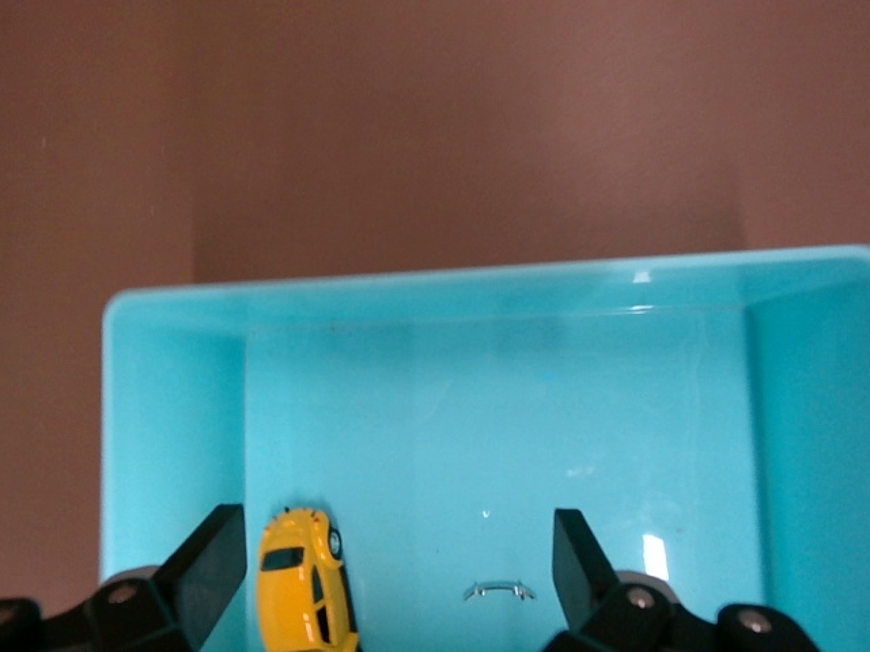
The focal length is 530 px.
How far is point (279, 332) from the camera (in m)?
0.326
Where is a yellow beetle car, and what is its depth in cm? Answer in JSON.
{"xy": [306, 587], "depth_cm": 28.1}
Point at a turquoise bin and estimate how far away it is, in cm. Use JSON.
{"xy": [475, 280], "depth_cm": 23.2}
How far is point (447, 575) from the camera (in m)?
0.295
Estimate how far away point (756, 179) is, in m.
0.272
